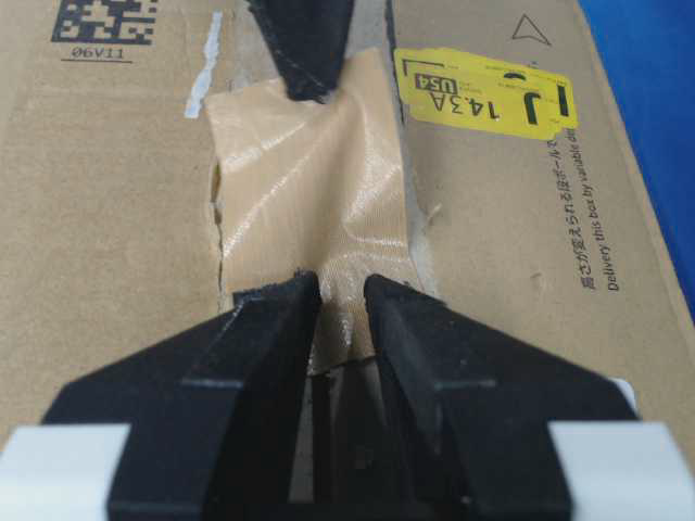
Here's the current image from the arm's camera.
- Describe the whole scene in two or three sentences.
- A black gripper reaches over a brown cardboard box whose seam is covered by a wrinkled strip of tan tape. The box has a yellow sticker, a printed square code and some Japanese and English text. A blue surface shows at the right edge.
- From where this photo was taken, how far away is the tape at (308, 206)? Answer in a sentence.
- The tape at (308, 206) sits about 6.7 inches away.
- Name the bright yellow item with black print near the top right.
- A printed sticker label
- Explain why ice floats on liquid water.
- Ice is less dense than liquid water because its molecules are spaced farther apart when frozen.
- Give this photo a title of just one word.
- Packaging
